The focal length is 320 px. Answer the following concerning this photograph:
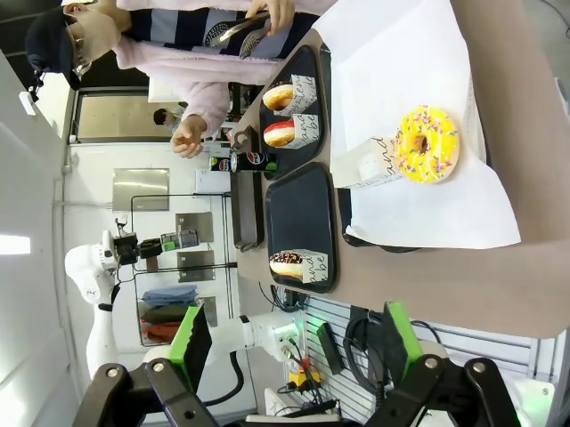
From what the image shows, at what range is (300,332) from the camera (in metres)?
1.070

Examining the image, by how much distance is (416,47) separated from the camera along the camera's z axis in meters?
0.348

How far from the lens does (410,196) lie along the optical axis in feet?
1.322

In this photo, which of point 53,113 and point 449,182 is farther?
point 53,113

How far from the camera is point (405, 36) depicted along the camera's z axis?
0.364 m

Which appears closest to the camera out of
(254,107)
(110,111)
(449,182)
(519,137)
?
(519,137)

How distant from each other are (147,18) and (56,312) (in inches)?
130.74

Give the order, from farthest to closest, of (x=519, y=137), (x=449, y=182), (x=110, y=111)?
(x=110, y=111) > (x=449, y=182) > (x=519, y=137)

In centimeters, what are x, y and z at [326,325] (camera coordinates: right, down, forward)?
(12.2, 31.7, 93.1)

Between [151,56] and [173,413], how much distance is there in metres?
0.880

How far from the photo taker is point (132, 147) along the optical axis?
11.809 ft

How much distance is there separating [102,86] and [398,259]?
419.4cm

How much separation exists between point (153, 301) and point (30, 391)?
6.276 ft

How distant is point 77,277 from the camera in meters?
0.808

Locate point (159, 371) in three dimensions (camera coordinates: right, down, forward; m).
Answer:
(-0.042, 0.051, 0.095)

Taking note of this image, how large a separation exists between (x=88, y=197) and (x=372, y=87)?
3864 mm

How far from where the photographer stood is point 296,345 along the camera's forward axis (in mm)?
1059

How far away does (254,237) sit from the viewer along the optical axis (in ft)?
3.409

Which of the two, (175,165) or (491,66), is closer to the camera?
(491,66)

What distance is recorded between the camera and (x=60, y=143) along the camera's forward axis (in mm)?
2940

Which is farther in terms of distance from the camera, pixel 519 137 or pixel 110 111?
pixel 110 111

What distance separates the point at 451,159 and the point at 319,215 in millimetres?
356

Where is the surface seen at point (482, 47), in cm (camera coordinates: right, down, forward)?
(22.4, -19.6, 28.1)
